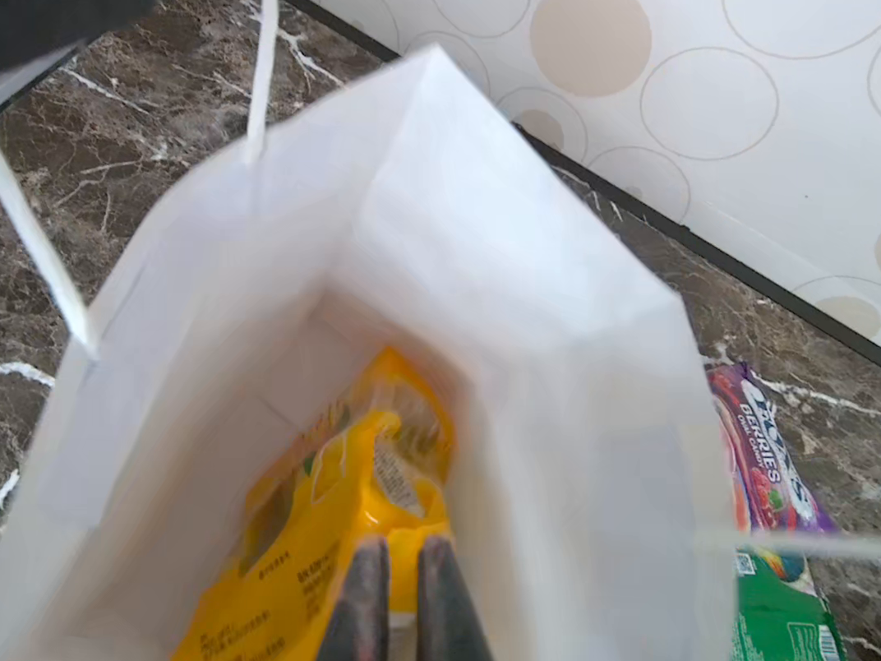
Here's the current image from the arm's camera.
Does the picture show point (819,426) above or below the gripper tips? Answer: above
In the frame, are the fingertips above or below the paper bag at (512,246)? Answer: below
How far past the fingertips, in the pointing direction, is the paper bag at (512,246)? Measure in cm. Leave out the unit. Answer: 12
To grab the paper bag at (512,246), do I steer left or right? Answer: right
